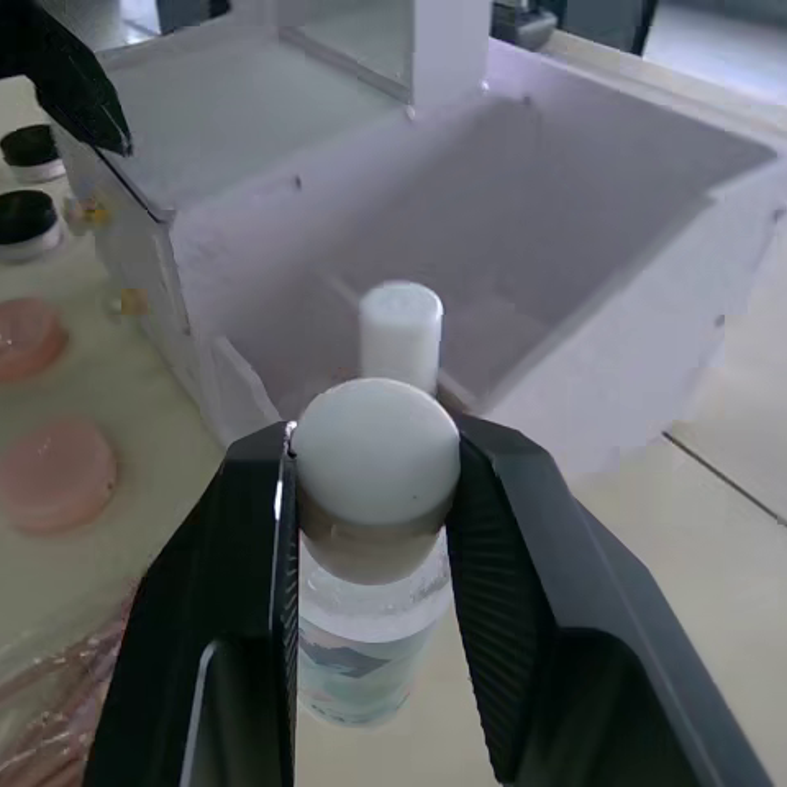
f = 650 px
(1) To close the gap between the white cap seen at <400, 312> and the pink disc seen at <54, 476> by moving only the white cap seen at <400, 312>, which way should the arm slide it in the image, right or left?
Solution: left
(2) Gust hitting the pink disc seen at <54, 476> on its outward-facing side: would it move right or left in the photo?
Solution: right
